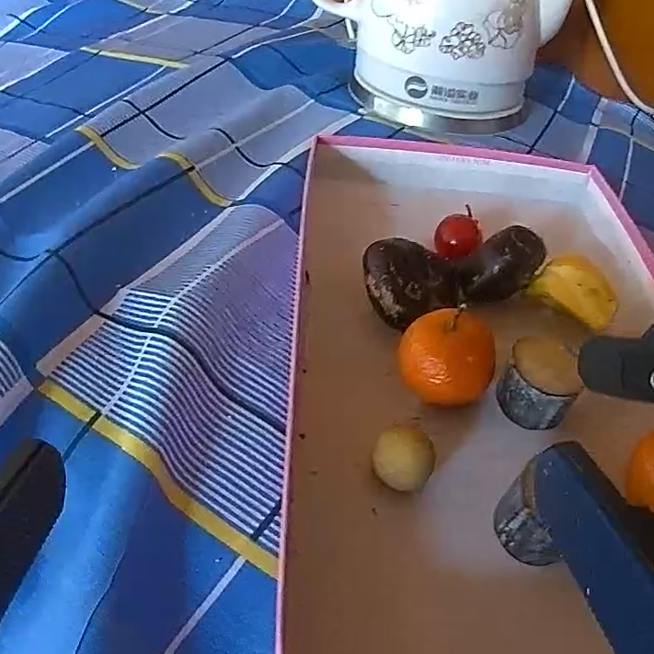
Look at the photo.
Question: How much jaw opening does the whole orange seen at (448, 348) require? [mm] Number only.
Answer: 38

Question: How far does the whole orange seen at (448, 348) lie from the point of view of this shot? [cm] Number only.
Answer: 20.3

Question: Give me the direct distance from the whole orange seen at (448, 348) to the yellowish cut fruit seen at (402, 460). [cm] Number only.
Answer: 4.6

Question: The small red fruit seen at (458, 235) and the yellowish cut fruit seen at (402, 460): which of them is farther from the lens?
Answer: small red fruit

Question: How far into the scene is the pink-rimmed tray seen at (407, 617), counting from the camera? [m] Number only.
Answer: 0.156

